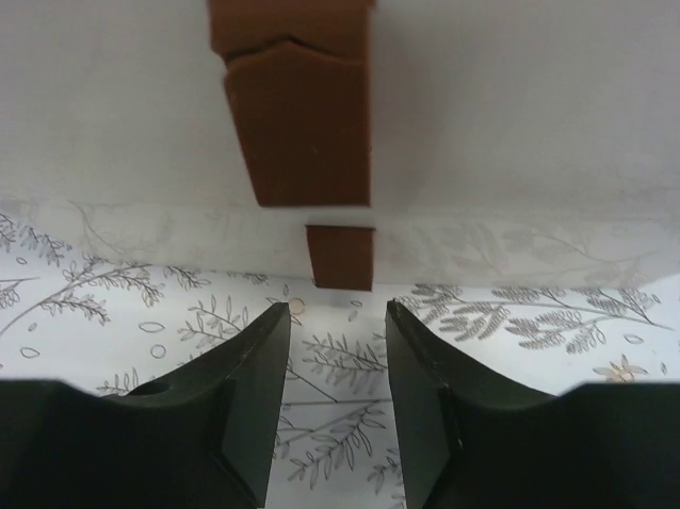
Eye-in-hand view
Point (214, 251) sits 161 millimeters from the camera.
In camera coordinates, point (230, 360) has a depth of 92 millimeters.
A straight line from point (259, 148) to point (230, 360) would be 50 millimeters long.
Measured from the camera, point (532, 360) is 165 millimeters away.
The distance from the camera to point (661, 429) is 31 millimeters.
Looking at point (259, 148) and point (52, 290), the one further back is point (52, 290).
